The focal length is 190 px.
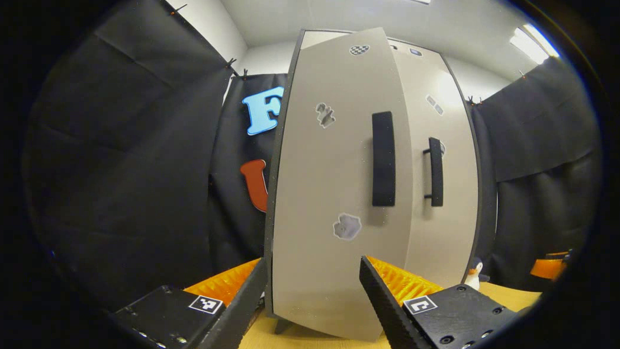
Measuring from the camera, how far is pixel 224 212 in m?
0.785

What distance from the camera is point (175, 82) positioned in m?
0.512

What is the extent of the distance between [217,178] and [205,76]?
55.3 centimetres

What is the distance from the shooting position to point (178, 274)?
50.7cm

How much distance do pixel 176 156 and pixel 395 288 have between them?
764mm

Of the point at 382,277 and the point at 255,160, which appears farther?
the point at 255,160

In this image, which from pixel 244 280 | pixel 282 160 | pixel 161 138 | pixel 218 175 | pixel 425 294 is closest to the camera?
pixel 425 294

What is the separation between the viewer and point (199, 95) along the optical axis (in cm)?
67.4

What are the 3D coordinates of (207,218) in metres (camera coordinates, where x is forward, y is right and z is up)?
(0.766, -0.470, -0.224)

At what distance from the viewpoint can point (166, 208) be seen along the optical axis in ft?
1.744

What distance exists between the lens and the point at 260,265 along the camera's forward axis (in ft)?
0.426

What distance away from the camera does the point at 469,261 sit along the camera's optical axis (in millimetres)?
292

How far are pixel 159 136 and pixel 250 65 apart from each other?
1194 millimetres

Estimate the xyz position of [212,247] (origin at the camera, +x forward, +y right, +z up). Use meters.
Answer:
(0.750, -0.457, -0.383)

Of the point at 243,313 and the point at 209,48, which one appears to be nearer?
the point at 243,313

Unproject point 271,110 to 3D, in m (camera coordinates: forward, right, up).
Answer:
(0.863, -0.188, 0.347)

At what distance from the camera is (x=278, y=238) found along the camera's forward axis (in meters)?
0.305

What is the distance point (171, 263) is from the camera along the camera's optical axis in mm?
493

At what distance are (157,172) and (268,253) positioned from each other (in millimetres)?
520

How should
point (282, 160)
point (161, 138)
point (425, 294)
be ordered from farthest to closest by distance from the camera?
point (161, 138), point (282, 160), point (425, 294)

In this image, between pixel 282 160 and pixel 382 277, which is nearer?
pixel 382 277

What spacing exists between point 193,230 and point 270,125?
2.046 feet

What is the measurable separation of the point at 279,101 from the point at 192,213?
703 mm
